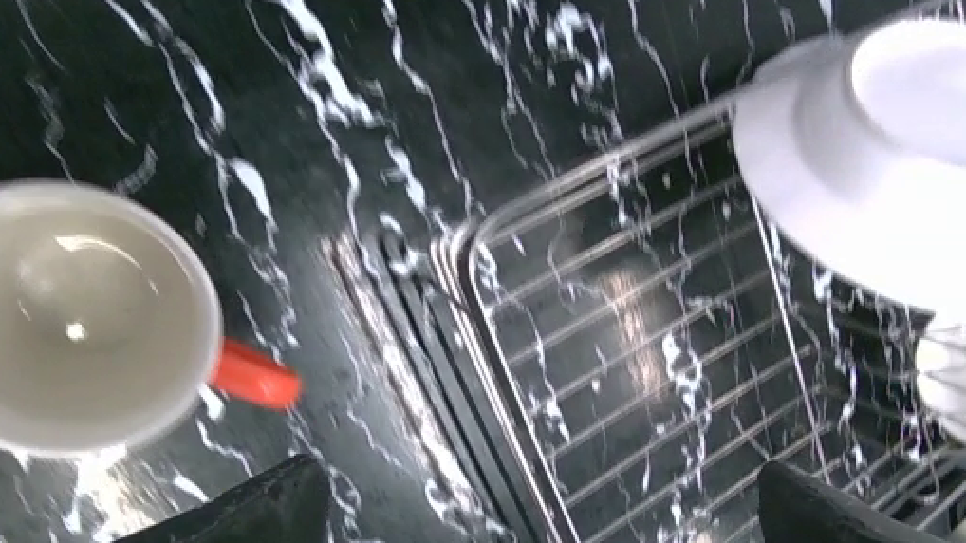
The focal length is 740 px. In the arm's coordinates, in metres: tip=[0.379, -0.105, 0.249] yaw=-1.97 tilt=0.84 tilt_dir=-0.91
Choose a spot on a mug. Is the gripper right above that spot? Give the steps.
Mug: pixel (86, 342)
Where the gripper would land: (313, 343)
Offset right in the image ≈ -0.092 m
Offset up in the image ≈ 0.006 m
Image right, in the arm's axes = (cos(yaw), sin(yaw)) = (cos(-1.97), sin(-1.97)) = (-0.389, -0.921)
Image up, in the arm's axes = (-sin(yaw), cos(yaw)) = (0.921, -0.389)
Move = offset right × image right + offset up × image up = -0.092 × (-0.389, -0.921) + 0.006 × (0.921, -0.389) = (0.041, 0.082) m
Goal = tip + move = (0.379, -0.105) + (0.041, 0.082) = (0.420, -0.023) m
Length of the move = √(0.041² + 0.082²) = 0.092 m
Lined up (within 0.02 m)? 0.092 ≥ 0.02, so no
